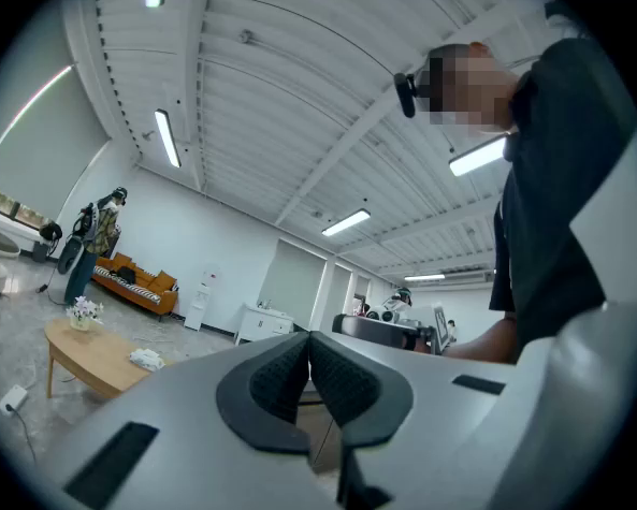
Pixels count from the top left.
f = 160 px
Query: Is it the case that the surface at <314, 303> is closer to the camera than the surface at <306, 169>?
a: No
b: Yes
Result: a
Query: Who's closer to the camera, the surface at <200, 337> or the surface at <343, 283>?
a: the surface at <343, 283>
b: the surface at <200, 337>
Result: b
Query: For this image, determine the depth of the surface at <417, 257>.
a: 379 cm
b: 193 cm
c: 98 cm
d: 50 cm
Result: a
